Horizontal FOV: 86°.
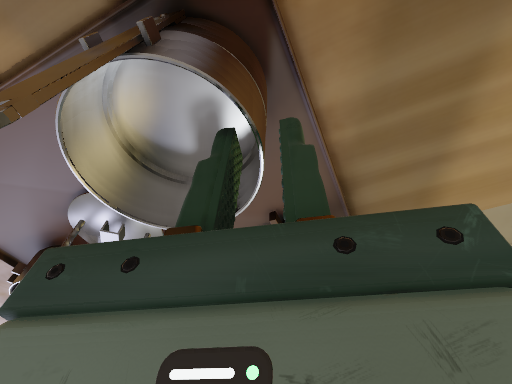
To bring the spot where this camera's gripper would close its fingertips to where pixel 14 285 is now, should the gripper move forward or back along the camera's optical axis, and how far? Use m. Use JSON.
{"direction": "forward", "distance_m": 0.205}

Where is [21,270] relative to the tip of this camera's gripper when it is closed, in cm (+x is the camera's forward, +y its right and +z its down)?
(19.5, -29.5, 12.7)

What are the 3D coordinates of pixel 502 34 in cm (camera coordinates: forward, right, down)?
(20.0, 17.8, -11.4)

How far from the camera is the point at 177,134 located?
0.20m

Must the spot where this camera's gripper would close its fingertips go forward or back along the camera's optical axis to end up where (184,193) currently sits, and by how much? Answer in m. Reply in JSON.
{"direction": "forward", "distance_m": 0.064}

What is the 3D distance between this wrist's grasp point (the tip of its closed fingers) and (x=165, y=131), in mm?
85

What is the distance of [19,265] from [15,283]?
0.02 meters

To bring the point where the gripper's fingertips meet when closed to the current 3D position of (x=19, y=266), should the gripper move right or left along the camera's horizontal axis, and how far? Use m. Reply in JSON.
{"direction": "left", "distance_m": 0.299}

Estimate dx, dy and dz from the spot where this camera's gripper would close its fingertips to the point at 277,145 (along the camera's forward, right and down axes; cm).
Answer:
(11.1, 1.8, -1.5)

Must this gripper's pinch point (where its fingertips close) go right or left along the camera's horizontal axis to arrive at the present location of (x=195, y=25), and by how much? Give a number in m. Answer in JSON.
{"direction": "left", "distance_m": 0.040}

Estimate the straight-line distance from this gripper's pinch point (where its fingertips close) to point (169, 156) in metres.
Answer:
0.09

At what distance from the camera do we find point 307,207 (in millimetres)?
88

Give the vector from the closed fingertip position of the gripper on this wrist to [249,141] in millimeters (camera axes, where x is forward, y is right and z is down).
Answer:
(52, -7, -8)

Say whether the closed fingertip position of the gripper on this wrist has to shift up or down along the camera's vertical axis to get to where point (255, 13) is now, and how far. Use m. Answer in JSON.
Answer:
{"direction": "up", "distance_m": 0.097}

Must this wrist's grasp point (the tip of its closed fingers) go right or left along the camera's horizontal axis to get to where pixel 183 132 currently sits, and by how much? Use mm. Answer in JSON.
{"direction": "left", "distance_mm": 55}

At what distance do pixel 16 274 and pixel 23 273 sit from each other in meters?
0.04

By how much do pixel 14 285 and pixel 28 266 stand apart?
0.04 m

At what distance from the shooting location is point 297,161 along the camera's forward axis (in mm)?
108

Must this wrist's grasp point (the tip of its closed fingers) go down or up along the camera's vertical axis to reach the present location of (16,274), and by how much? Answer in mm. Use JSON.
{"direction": "down", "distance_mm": 137}

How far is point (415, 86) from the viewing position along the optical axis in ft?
0.74
